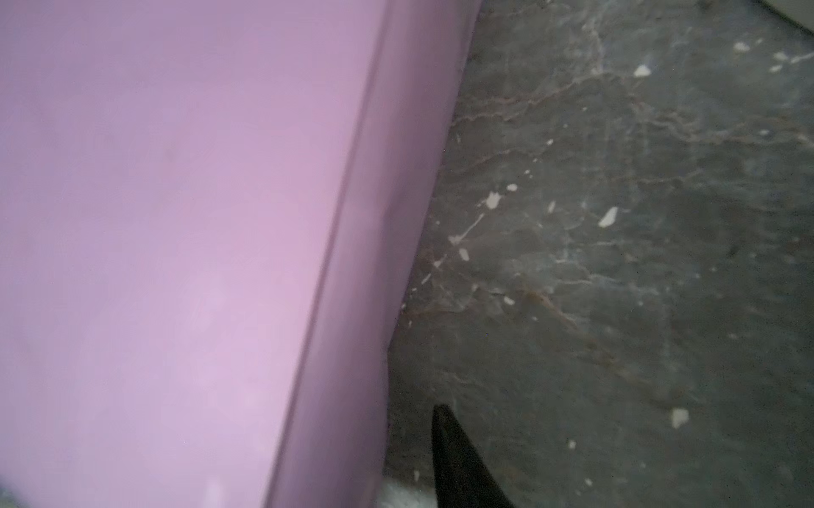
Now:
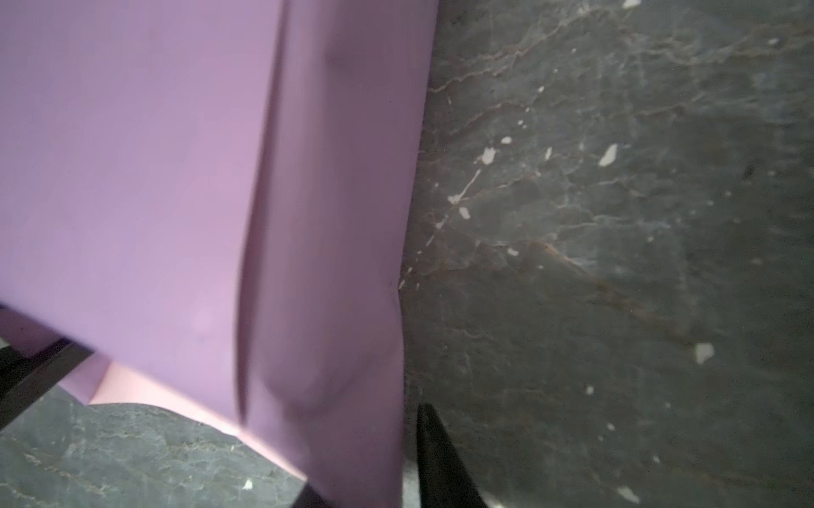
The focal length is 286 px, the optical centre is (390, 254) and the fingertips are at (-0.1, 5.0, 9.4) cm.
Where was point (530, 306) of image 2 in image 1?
[521, 356]
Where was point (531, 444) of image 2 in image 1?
[510, 494]
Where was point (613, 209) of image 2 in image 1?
[608, 270]
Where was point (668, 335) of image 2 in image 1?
[648, 398]
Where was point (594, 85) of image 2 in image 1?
[601, 146]
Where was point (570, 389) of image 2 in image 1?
[553, 442]
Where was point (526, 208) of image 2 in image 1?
[525, 257]
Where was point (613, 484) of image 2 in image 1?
out of view
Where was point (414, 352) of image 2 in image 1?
[401, 392]
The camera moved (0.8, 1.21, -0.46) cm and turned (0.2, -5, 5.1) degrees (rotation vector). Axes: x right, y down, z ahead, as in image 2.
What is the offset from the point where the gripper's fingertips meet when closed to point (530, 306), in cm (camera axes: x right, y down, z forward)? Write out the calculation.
Same point in image 1: (521, 356)
Lens distortion: small
With the camera's turn undone = (521, 356) rotated by (-0.2, 5, -5.1) degrees = (562, 348)
Parallax in y = 348 − 306 = 42 px
Pixels from centre = 348 − 254 = 94 px
Depth = (focal length × move down − pixels from centre × move ahead) ÷ parallax = (286 × 1.21 − 94 × (-0.46)) ÷ 42 = (346.06 − (-43.24)) ÷ 42 = 389.3 ÷ 42 = 9.3 cm
Right of the camera = (x − centre x) × depth ÷ focal length = (530 − 390) × 9.3 ÷ 286 = 4.6 cm
Down from the camera = (y − centre y) × depth ÷ focal length = (306 − 254) × 9.3 ÷ 286 = 1.7 cm
From the fingertips = (right, down, depth) − fingertips = (4.6, 1.7, 9.3) − (-0.1, 5.0, 9.4) = (4.7, -3.3, -0.1) cm
If I closed now, would that point be between the fingertips? no
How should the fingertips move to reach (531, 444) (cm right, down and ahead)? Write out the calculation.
Same point in image 1: (510, 494)
Lens distortion: small
With the camera's turn undone = (510, 494) rotated by (-0.2, 5, -5.1) degrees = (563, 493)
Parallax in y = 493 − 444 = 49 px
Pixels from centre = 493 − 254 = 239 px
Depth = (focal length × move down − pixels from centre × move ahead) ÷ parallax = (286 × 1.21 − 239 × (-0.46)) ÷ 49 = (346.06 − (-109.94)) ÷ 49 = 456 ÷ 49 = 9.3 cm
Right of the camera ≈ 4.6 cm
Down from the camera ≈ 5.8 cm
From the fingertips = (right, down, depth) − fingertips = (4.6, 5.8, 9.3) − (-0.1, 5.0, 9.4) = (4.7, 0.8, -0.1) cm
If I closed now, would that point be between the fingertips? maybe
